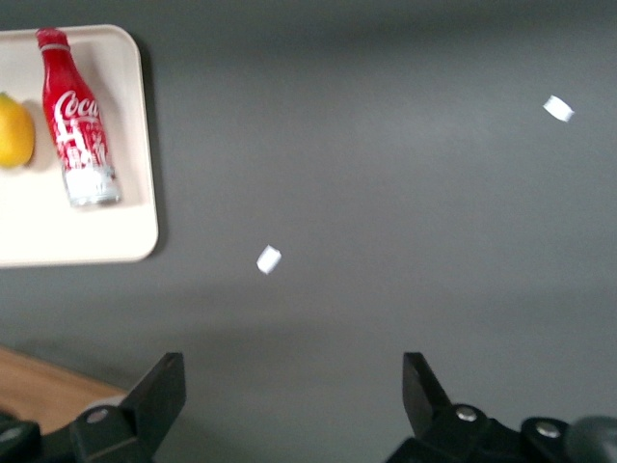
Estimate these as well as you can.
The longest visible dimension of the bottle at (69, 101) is 19.3 centimeters.
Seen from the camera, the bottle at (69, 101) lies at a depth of 40.1 centimeters.
